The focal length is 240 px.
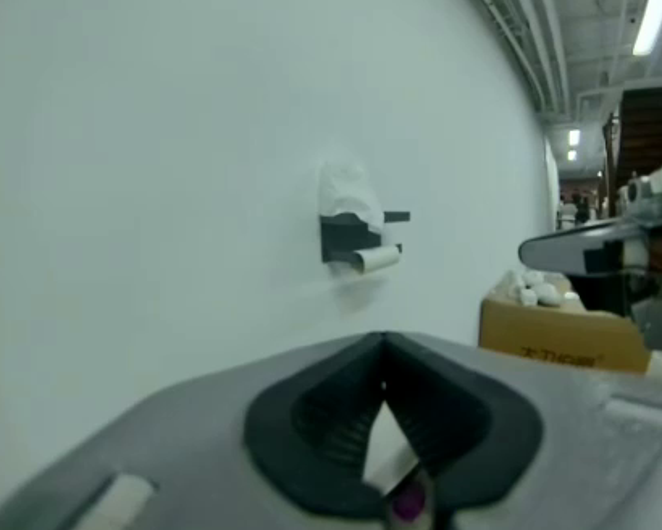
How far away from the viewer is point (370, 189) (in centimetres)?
38.3

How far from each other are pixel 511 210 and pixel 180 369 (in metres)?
1.741

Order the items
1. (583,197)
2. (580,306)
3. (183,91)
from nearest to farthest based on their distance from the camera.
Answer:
(183,91)
(580,306)
(583,197)

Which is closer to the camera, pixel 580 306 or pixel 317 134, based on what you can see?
pixel 317 134

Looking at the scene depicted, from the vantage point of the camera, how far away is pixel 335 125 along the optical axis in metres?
0.424

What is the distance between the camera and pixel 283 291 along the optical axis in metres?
0.420

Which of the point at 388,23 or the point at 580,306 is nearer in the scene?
the point at 388,23

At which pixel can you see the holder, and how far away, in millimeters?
(357, 235), 496 millimeters

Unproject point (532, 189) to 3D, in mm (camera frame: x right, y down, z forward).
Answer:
(1993, -676, 1844)

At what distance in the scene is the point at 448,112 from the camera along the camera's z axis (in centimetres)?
68.6

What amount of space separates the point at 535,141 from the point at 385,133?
2995 millimetres

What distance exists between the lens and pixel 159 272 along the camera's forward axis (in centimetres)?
30.0

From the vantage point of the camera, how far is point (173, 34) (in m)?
0.227

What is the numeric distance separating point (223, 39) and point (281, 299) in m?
0.431

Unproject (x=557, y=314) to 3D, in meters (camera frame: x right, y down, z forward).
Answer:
(0.916, 0.255, 0.767)

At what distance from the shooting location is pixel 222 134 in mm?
312

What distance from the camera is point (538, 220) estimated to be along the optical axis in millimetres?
2224

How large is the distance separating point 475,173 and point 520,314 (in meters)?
0.660
